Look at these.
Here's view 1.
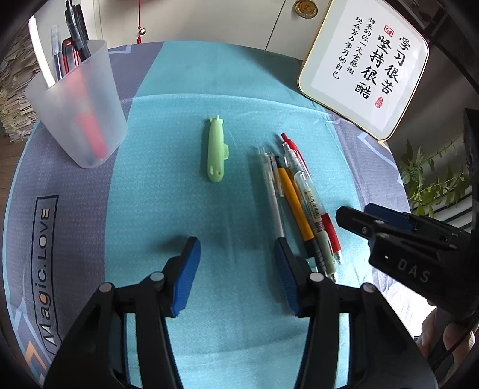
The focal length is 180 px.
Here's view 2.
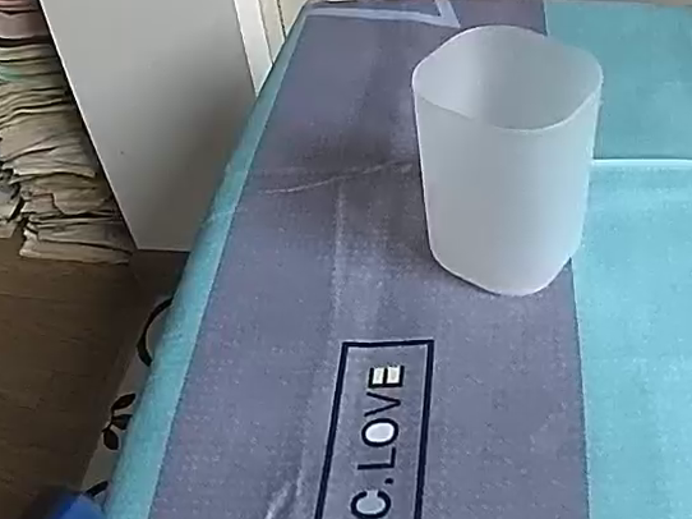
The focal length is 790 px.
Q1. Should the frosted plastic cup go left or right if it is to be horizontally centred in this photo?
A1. Left.

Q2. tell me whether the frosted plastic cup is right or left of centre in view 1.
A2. Left.

